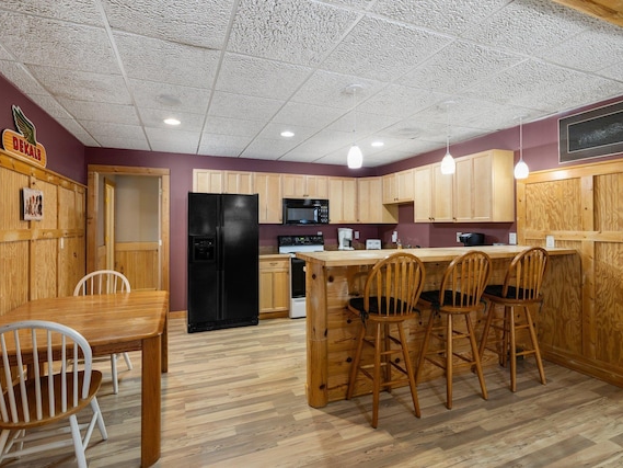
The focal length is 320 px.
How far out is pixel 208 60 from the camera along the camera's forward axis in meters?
2.11

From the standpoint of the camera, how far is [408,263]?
7.33ft

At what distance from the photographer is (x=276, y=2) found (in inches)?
62.6

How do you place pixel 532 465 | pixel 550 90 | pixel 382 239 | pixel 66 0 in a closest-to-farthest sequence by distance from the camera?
pixel 66 0
pixel 532 465
pixel 550 90
pixel 382 239

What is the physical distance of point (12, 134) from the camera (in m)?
2.36

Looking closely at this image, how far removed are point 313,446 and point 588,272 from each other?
2.89 metres

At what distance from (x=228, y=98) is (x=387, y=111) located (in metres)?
1.46

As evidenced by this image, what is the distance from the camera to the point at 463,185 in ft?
12.7

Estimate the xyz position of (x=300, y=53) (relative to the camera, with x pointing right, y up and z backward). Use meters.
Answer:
(-0.07, 1.15, -2.04)

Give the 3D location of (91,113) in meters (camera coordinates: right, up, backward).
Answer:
(-2.10, 1.15, -3.02)

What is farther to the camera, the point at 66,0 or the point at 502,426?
the point at 502,426

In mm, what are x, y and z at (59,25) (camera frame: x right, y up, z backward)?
(-1369, 1131, -1711)

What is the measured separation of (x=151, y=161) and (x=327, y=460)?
169 inches

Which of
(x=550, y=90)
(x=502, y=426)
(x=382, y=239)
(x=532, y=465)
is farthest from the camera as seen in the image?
(x=382, y=239)

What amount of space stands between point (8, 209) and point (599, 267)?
4.83 meters

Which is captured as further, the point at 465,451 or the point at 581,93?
the point at 581,93

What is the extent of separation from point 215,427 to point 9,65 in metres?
2.81

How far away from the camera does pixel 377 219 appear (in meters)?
5.45

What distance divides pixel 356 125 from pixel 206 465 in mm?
3160

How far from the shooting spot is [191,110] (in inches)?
117

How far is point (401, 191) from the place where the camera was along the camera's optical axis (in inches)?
195

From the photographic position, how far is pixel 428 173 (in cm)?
439

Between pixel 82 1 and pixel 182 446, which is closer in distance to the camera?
pixel 82 1
